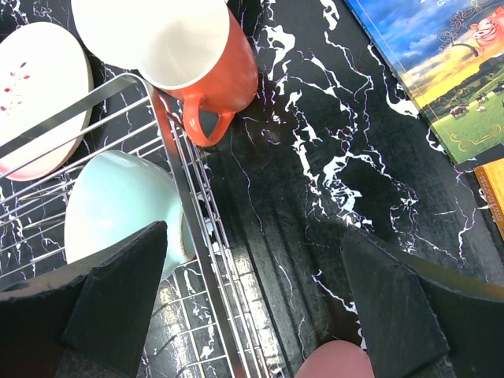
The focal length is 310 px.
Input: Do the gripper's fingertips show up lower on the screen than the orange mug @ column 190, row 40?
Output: yes
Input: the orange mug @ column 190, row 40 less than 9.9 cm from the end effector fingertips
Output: no
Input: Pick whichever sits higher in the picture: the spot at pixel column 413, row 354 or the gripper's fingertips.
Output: the gripper's fingertips
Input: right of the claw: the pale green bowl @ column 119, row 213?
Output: no
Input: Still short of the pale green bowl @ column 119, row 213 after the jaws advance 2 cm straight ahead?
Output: yes
